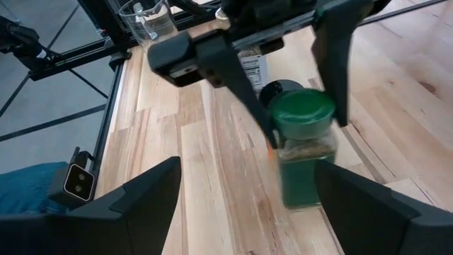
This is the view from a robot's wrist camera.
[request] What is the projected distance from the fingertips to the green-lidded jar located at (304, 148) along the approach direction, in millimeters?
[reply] 51 millimeters
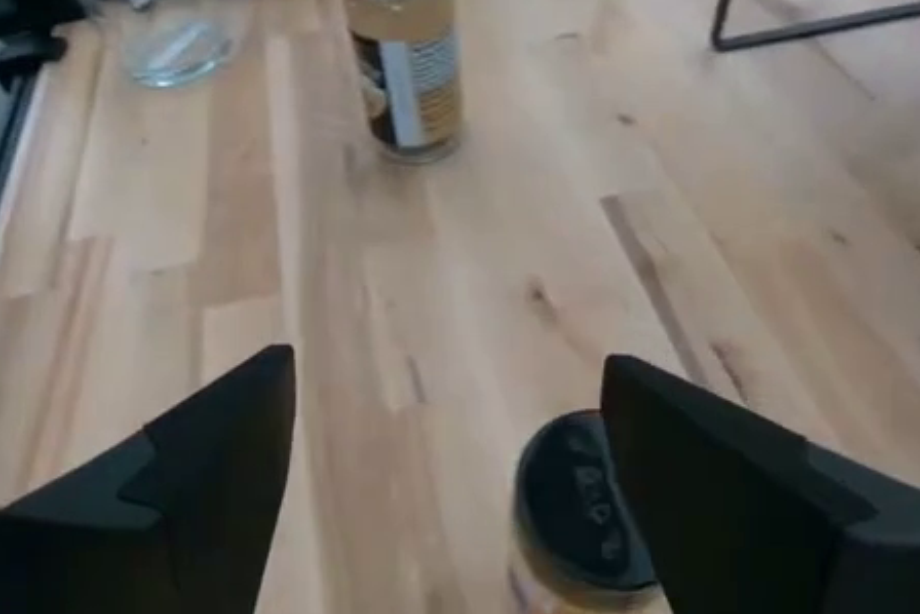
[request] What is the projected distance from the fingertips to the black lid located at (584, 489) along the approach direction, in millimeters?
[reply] 39 millimeters
